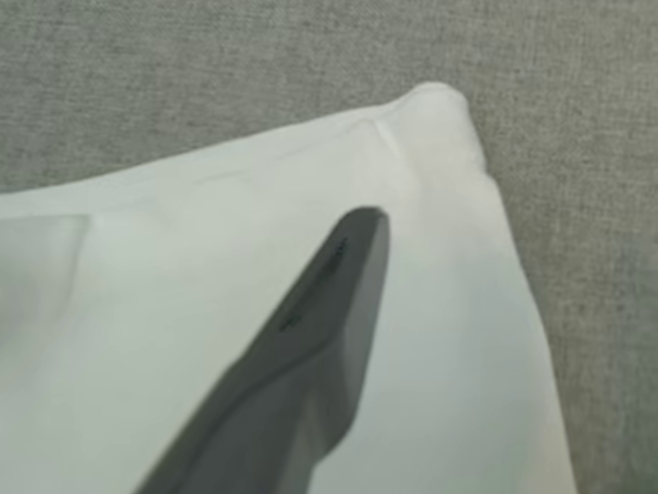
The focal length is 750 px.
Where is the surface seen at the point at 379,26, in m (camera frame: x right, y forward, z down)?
(0.010, 0.158, -0.047)

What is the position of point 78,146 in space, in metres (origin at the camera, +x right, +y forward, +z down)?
(-0.048, 0.165, -0.020)

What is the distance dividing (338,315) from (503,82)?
0.079 m

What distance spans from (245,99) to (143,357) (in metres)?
0.053

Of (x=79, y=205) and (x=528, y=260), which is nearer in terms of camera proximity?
(x=528, y=260)

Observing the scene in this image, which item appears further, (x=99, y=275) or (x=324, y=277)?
(x=99, y=275)

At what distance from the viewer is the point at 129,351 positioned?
0.478ft

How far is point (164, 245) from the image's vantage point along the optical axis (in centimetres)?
15.0

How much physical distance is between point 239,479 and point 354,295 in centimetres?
2.6

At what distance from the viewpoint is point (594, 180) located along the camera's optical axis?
137mm

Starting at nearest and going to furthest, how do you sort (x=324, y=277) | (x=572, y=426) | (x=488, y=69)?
(x=324, y=277) → (x=572, y=426) → (x=488, y=69)

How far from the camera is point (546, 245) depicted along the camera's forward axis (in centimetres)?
13.5

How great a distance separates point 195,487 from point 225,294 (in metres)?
0.074

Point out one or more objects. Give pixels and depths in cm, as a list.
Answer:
- sleeve (180, 368): 14.3 cm

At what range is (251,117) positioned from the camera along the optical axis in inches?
6.22

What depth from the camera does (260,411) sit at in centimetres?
7.9

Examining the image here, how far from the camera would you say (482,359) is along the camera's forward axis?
13.1 cm

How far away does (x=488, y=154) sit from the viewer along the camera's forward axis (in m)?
0.144
